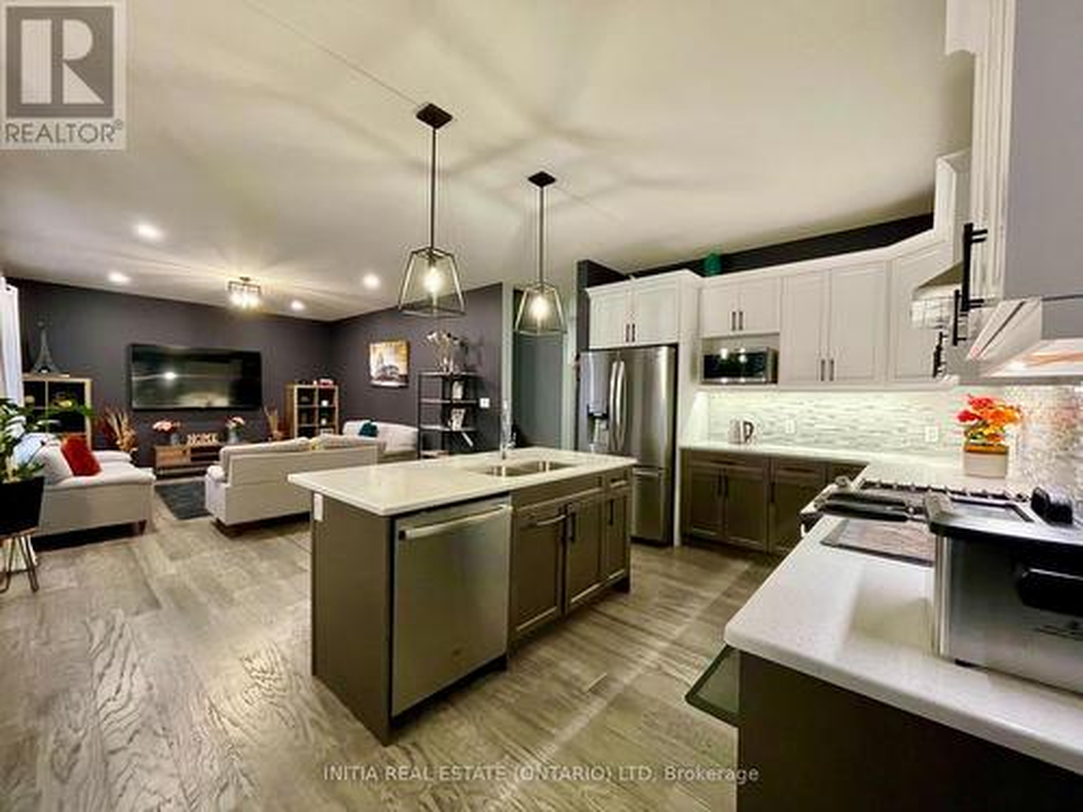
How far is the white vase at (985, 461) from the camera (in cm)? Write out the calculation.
Edges: (962, 463), (1008, 463)
Actual span ≈ 24.8 cm
Span in the image = 1008 - 962 = 46 px
Focal length ≈ 430 px
Distance from the camera = focal length * actual span / span in the image = 430 * 24.8 / 46 = 231.8 cm
